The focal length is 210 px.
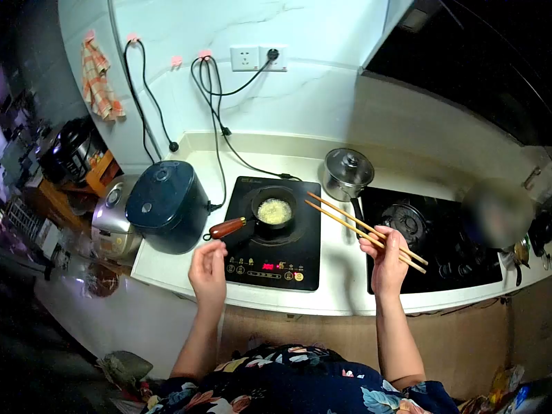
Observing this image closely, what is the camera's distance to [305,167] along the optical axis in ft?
2.496

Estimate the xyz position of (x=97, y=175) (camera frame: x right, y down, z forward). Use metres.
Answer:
(-0.697, -0.123, 0.602)

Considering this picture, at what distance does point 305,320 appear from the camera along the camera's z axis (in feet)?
3.680

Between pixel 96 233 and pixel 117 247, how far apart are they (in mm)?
110

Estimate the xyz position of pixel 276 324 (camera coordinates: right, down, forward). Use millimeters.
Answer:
(-2, 692, 1111)

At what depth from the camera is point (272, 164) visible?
766 millimetres

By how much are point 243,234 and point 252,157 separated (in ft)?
1.124

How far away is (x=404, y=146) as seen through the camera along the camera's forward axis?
2.228 feet

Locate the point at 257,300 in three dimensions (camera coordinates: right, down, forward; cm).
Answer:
(-4.8, 24.3, 51.3)

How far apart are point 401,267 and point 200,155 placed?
781 mm

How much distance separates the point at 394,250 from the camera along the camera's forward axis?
31.5cm

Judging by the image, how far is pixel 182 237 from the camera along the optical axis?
51.6 centimetres

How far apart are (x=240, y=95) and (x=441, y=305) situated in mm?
918

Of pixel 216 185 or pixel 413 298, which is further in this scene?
pixel 216 185

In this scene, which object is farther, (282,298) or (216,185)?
(216,185)

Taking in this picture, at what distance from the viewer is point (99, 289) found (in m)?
0.964

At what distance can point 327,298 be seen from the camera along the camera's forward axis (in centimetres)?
51.4

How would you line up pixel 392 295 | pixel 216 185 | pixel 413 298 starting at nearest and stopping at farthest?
1. pixel 392 295
2. pixel 413 298
3. pixel 216 185

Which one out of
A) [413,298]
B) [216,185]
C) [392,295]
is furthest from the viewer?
[216,185]

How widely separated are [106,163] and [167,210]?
18.54 inches

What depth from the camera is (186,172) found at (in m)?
0.540

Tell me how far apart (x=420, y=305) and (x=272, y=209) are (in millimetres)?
521
